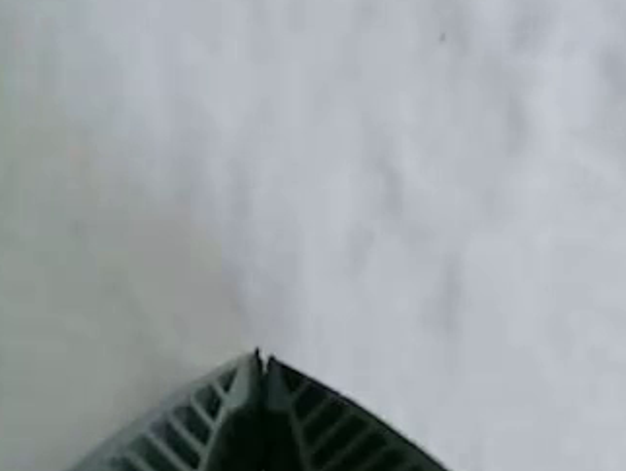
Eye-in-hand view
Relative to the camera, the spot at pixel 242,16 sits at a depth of 12.2 centimeters.
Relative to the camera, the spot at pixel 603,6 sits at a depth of 11.6 centimeters.
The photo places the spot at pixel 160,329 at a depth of 13.3 centimeters.
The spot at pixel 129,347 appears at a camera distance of 13.4 centimeters.
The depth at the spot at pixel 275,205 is 12.7 centimeters.
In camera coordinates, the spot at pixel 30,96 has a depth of 12.9 centimeters.
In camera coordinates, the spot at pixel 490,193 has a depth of 12.3 centimeters.
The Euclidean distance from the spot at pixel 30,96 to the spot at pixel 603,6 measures 8.1 centimeters.
